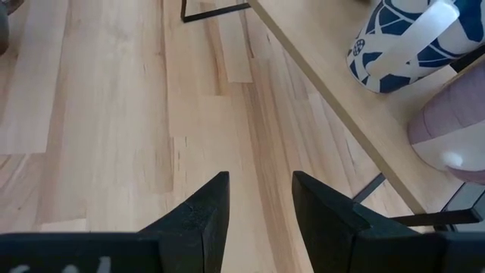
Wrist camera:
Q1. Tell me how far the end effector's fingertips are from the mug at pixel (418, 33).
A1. ~15.2 cm.

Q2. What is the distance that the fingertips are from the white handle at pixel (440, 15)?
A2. ~16.0 cm.

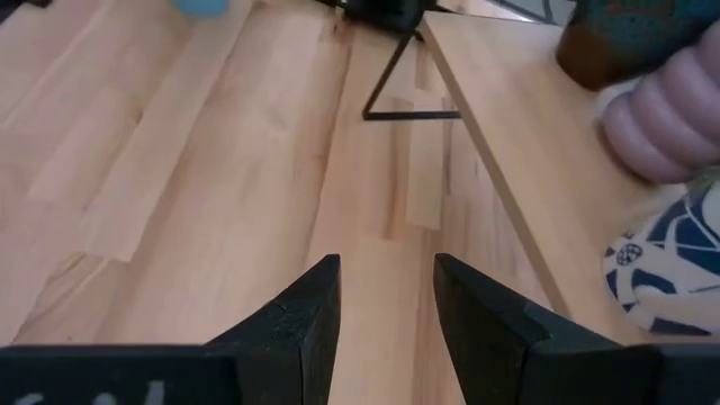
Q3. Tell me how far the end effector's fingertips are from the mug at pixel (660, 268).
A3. ~18.6 cm.

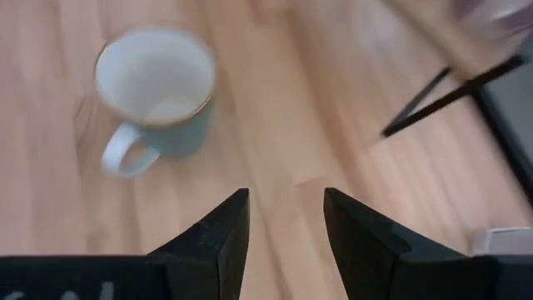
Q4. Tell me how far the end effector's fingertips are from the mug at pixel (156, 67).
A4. ~19.4 cm.

